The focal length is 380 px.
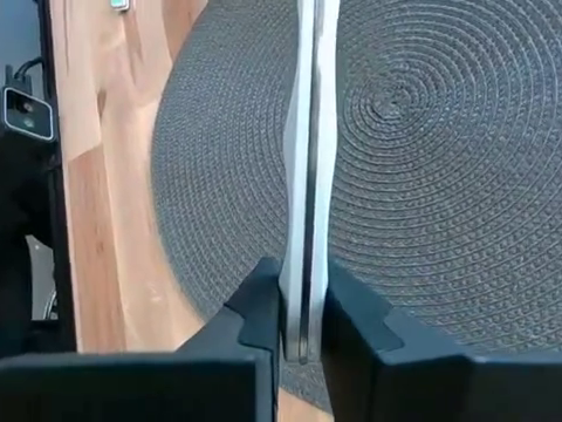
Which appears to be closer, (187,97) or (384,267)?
(384,267)

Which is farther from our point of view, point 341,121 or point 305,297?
point 341,121

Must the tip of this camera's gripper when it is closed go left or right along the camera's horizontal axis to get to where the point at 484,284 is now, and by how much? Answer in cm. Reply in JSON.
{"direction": "right", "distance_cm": 9.7}

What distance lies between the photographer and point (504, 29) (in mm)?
218

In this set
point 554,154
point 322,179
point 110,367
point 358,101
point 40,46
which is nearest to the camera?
point 110,367

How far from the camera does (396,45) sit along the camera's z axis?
24.2cm

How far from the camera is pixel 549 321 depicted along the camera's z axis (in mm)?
182

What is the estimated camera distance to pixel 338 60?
0.838 feet

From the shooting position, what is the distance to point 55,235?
33.0cm

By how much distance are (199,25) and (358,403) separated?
0.32 m

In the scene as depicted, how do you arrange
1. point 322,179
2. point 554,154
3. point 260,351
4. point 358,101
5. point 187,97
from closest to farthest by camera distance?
1. point 260,351
2. point 322,179
3. point 554,154
4. point 358,101
5. point 187,97

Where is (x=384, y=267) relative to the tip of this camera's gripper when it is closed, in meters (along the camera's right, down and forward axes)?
(0.052, 0.013, 0.107)

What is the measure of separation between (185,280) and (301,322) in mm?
199

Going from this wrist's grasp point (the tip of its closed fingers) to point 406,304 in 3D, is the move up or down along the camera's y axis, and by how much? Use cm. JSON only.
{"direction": "down", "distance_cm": 3.2}

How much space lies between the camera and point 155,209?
0.951ft

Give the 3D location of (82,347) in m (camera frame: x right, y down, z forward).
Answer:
(-0.156, 0.107, 0.291)

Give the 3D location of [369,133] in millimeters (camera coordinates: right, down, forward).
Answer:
(54, -48, 236)

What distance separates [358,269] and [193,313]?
0.383ft

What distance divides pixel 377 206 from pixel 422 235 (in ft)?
0.10

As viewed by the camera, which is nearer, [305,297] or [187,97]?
[305,297]

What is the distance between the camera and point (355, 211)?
0.754 ft

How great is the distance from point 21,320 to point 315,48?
76.6cm

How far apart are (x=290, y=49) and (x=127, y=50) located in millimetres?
169

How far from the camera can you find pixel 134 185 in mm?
305

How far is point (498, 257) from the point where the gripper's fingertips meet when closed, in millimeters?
135

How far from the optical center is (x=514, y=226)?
0.20 m

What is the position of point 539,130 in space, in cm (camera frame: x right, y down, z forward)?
(13.4, -4.2, 20.1)
